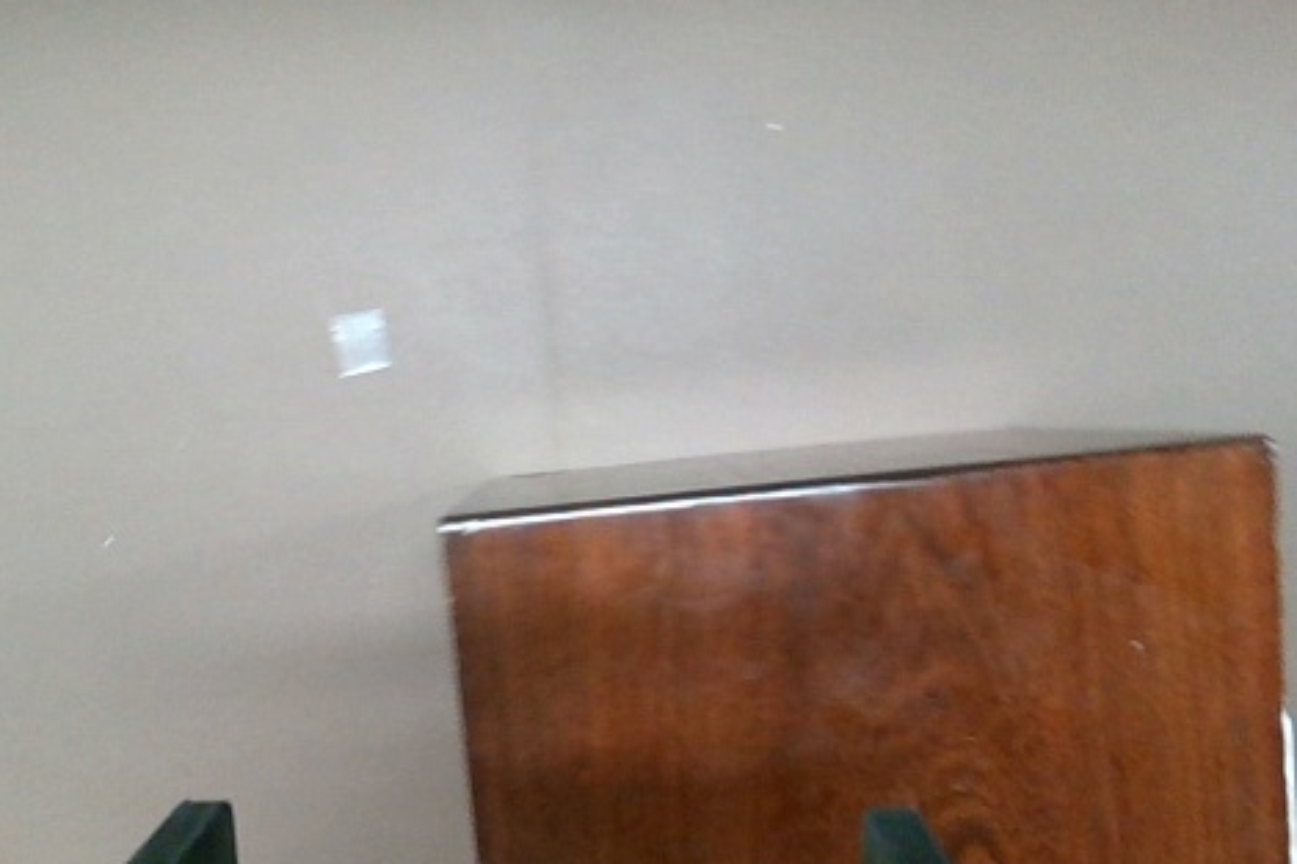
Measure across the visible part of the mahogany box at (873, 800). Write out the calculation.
Physical size ≈ 25.5 cm
Edge pixels: (475, 830), (1284, 771)
Size in pixels = √((1284 - 475)² + (830 - 771)²) = 811 px
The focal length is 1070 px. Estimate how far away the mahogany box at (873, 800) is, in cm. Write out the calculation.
Depth = focal length × physical size / size in pixels = 1070 × 25.5 / 811 = 33.6 cm
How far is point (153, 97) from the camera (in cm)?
53.0
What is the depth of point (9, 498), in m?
0.55
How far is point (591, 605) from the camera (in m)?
0.34
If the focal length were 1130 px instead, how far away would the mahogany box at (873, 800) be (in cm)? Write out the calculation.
Depth = focal length × physical size / size in pixels = 1130 × 25.5 / 811 = 35.5 cm
